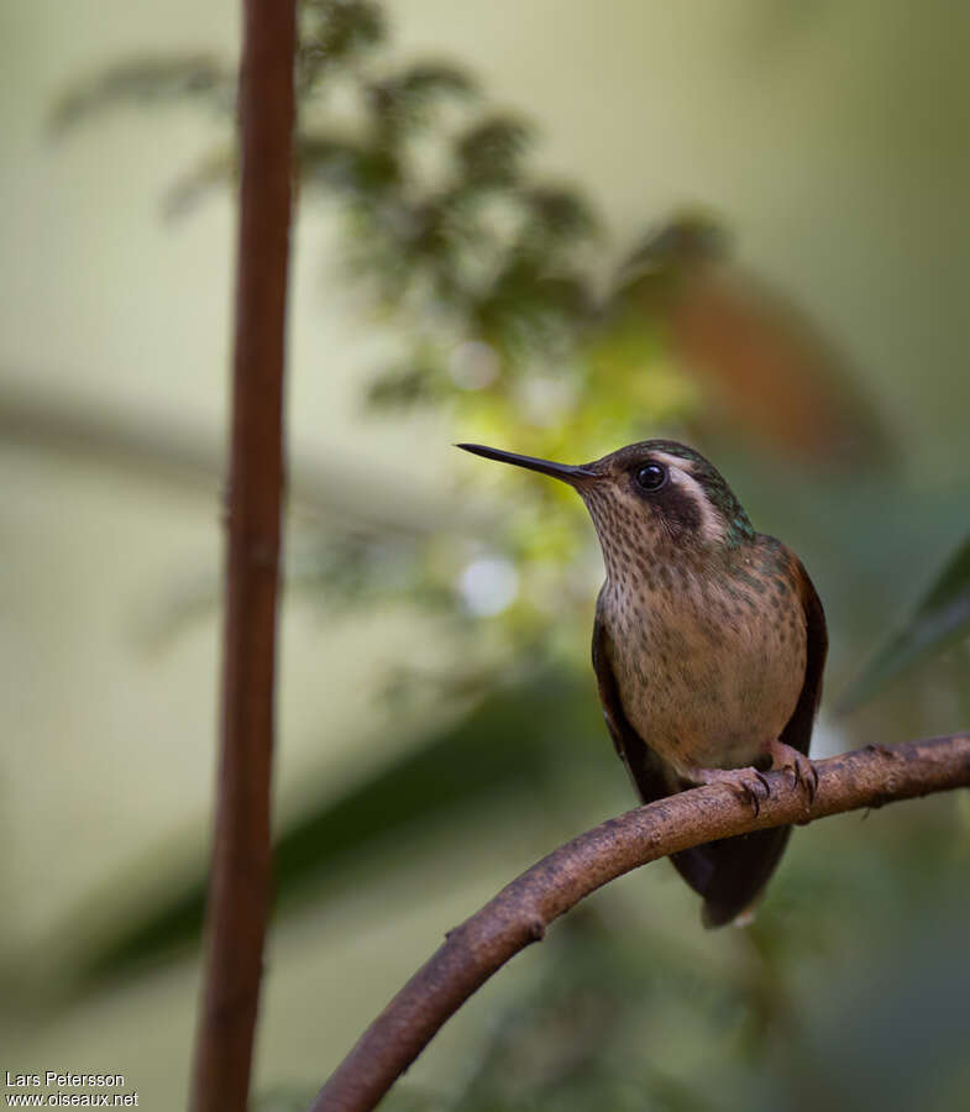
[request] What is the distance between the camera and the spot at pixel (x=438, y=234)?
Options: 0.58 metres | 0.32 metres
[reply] 0.32 metres
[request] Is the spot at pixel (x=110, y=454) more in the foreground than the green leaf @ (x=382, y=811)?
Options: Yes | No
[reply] No
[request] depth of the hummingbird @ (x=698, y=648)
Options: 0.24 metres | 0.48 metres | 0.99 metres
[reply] 0.24 metres
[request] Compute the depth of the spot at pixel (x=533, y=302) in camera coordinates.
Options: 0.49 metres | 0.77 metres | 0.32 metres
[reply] 0.32 metres
